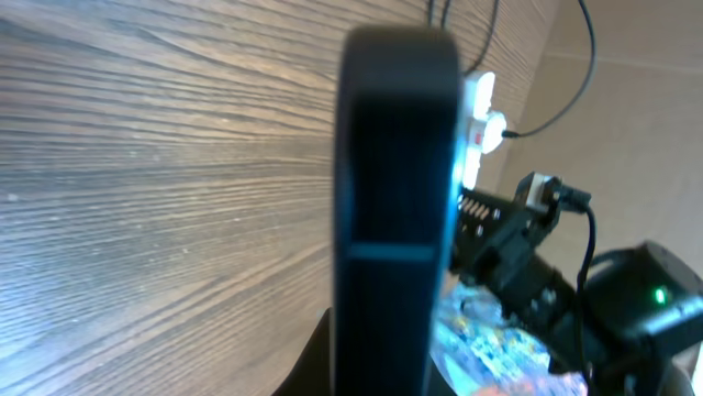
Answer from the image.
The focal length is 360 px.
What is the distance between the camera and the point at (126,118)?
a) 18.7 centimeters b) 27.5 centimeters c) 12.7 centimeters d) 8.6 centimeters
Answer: a
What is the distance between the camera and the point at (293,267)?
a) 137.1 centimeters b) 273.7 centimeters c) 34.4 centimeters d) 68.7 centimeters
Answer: c
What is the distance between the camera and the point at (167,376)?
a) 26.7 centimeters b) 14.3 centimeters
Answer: a
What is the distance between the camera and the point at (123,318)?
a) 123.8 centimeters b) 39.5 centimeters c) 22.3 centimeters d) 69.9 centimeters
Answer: c
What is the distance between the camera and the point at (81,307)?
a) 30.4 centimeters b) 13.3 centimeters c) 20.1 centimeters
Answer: c
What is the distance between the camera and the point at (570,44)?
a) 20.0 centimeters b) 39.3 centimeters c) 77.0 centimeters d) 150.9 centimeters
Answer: c
